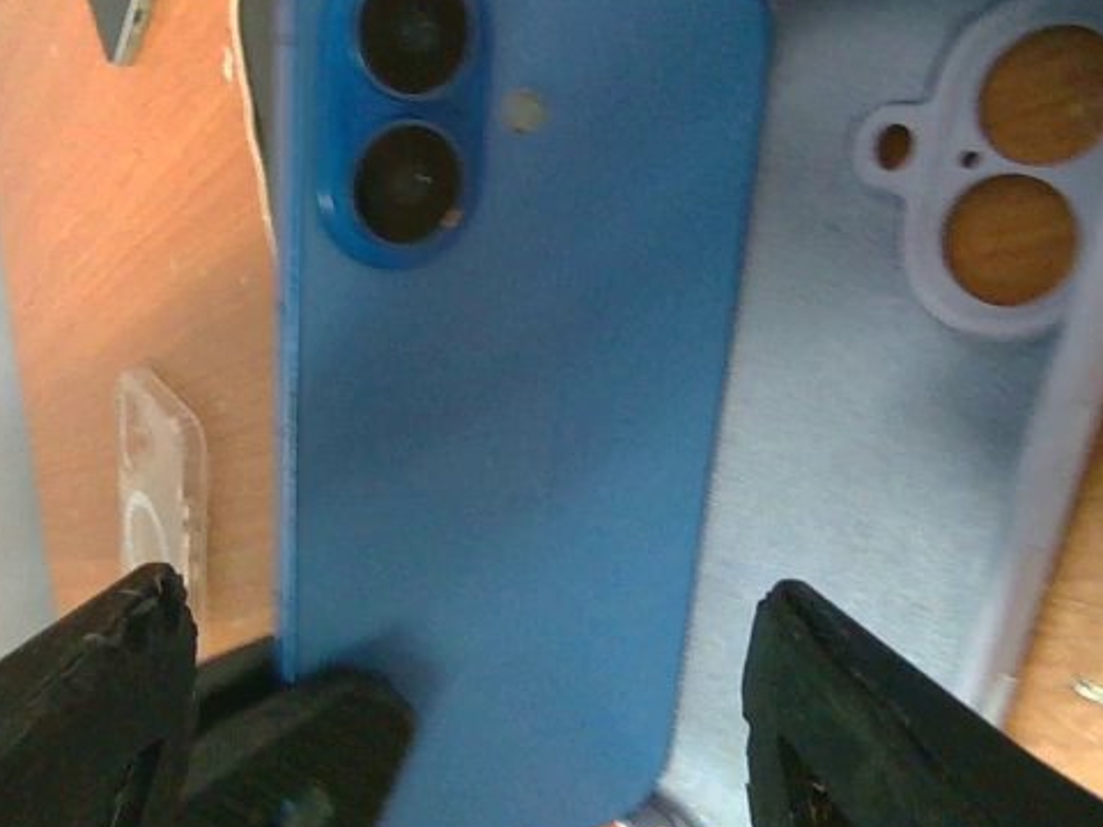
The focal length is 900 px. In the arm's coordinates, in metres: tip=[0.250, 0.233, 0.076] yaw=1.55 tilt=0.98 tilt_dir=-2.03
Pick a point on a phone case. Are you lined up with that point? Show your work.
Phone case: pixel (911, 421)
Where the gripper would land if it went straight down: (832, 483)
Gap right in the image ≈ 0.011 m
Gap up in the image ≈ 0.011 m
Image right, in the arm's axes = (cos(yaw), sin(yaw)) = (cos(1.55), sin(1.55)) = (0.021, 1.000)
Image up, in the arm's axes = (-sin(yaw), cos(yaw)) = (-1.000, 0.021)
Move = gap right · image right + gap up · image up = 0.011 · (0.021, 1.000) + 0.011 · (-1.000, 0.021) = (-0.011, 0.011) m
Goal = tip + move = (0.250, 0.233) + (-0.011, 0.011) = (0.239, 0.244) m
Distance to move = √((-0.011)² + 0.011²) = 0.016 m
Lined up (within 0.02 m)? 0.016 < 0.02, so yes
